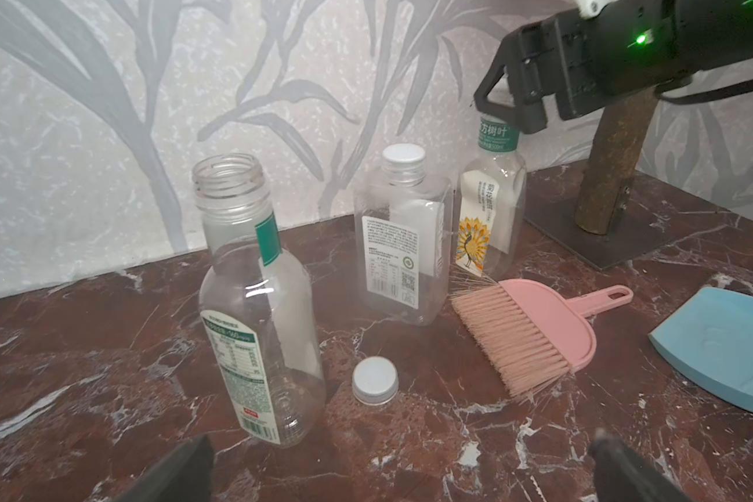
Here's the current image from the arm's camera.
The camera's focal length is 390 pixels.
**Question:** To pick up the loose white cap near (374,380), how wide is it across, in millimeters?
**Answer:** 40 millimeters

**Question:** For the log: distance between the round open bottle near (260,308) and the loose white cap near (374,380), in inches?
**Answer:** 5.5 inches

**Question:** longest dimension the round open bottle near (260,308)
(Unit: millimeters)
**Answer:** 198 millimeters

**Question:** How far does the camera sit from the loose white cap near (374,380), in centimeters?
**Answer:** 33.6 centimeters

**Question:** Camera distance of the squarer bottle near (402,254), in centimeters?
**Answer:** 36.7 centimeters

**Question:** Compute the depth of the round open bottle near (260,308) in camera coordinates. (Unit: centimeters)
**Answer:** 23.7 centimeters

